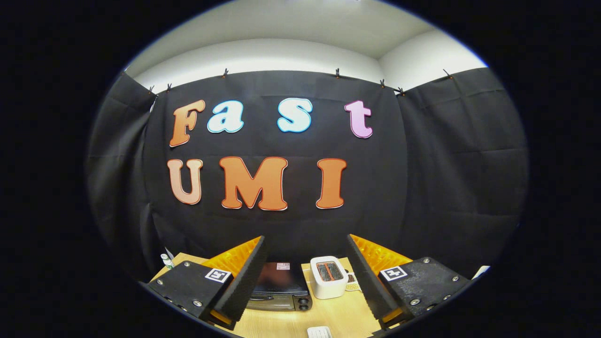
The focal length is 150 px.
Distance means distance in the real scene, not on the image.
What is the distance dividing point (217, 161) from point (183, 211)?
1.421ft

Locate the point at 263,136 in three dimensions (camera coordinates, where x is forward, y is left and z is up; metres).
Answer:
(0.776, 0.222, 0.237)

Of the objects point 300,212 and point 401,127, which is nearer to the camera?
point 300,212

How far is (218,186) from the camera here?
0.729 metres

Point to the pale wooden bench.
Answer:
[335, 311]

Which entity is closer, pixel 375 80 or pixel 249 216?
pixel 249 216

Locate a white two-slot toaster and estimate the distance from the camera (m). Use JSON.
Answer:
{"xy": [329, 276], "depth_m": 0.452}

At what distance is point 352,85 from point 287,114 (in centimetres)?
57.7

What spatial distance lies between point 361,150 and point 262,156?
56.7 centimetres

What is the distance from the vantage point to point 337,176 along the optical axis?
32.67 inches

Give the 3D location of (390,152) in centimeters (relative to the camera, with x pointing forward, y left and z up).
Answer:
(90.2, -57.1, 17.5)

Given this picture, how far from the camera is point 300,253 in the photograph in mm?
785

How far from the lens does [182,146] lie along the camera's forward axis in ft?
2.311

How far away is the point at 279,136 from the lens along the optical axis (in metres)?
0.788

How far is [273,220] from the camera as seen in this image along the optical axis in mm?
770

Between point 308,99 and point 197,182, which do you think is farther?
point 308,99

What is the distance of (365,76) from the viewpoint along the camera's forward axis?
1.064 m

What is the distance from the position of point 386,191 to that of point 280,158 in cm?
68.8

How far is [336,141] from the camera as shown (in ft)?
2.755
